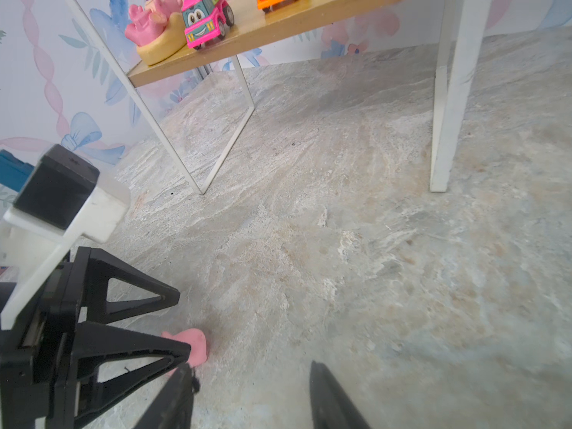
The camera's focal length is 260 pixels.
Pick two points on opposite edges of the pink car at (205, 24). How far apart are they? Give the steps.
True span ≈ 4.0 cm
Opposite edges: (185, 24), (233, 24)
Span in the image = 233 - 185 = 48 px
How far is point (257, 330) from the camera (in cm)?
22.6
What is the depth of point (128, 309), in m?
0.23
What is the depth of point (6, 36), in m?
0.45
